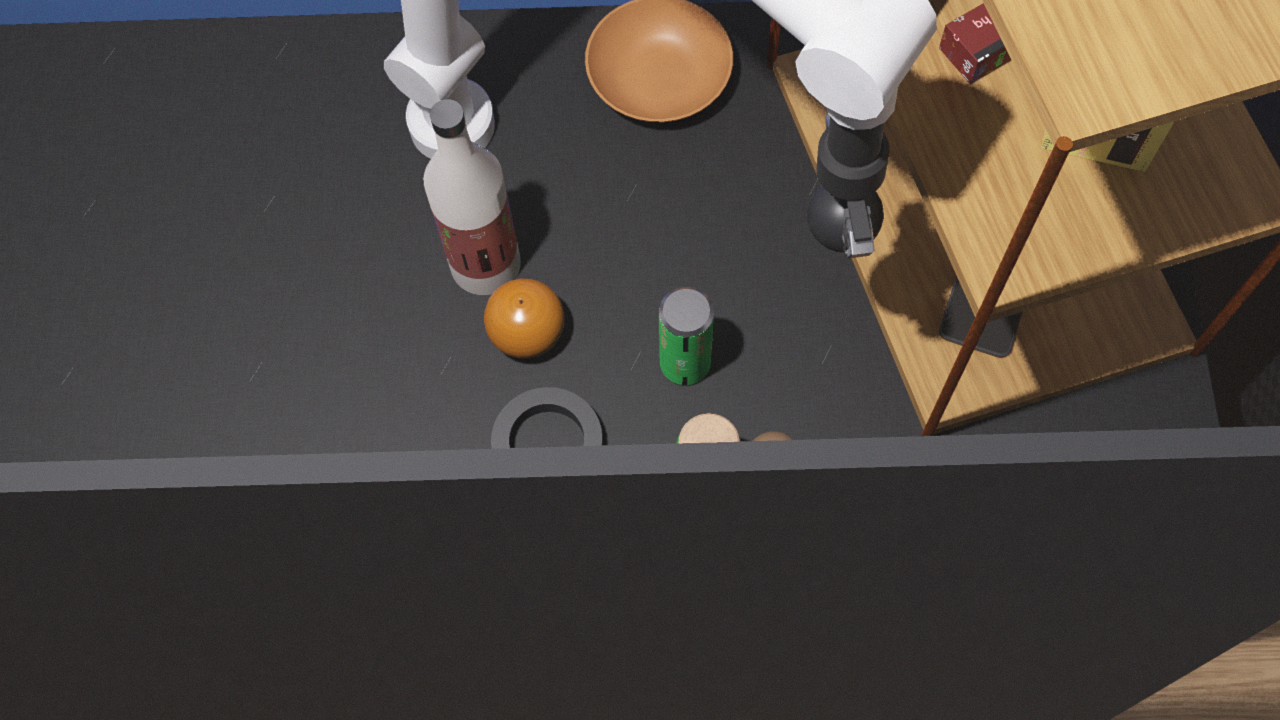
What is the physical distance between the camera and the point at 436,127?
132.7 cm

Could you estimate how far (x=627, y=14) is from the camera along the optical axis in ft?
5.542

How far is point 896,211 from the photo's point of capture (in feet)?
5.260

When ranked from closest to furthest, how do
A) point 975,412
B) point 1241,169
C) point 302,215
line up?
1. point 1241,169
2. point 975,412
3. point 302,215

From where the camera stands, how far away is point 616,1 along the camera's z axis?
2.215 m

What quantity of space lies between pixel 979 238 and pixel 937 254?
1.014ft

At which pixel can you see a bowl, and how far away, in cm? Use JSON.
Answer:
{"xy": [659, 59], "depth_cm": 169.7}

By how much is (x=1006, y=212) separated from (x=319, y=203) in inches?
29.80

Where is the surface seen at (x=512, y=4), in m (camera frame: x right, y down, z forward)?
(-0.189, -0.527, 2.215)

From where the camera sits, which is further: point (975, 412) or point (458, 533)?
point (975, 412)

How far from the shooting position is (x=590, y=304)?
158.6cm

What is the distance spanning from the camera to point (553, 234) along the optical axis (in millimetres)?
1619

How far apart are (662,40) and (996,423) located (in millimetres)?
575

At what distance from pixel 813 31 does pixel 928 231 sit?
0.574m

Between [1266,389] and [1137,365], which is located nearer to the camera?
[1137,365]

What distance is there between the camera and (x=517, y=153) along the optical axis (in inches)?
65.28

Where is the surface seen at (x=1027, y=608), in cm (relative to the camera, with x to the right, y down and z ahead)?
(34.8, 22.3, 134.2)

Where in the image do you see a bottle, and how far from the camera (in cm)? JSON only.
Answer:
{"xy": [470, 205], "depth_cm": 141.6}

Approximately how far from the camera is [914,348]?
5.060 feet
